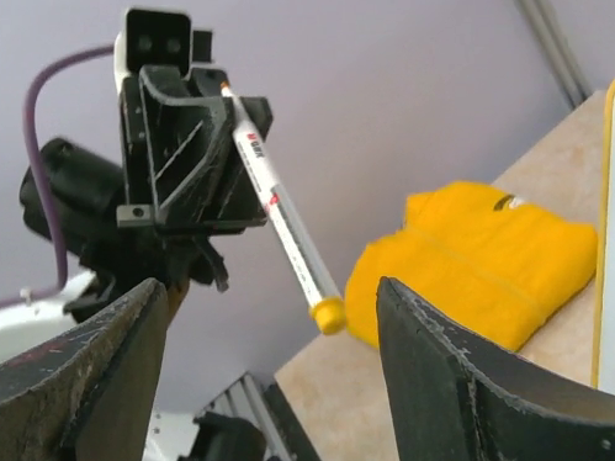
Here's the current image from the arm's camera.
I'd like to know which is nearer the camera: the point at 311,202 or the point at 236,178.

point at 236,178

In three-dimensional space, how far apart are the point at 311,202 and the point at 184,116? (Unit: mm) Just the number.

576

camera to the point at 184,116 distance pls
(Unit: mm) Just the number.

254

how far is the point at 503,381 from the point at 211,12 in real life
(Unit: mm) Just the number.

733

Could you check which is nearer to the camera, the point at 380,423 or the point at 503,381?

point at 503,381

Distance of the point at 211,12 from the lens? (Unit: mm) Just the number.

719

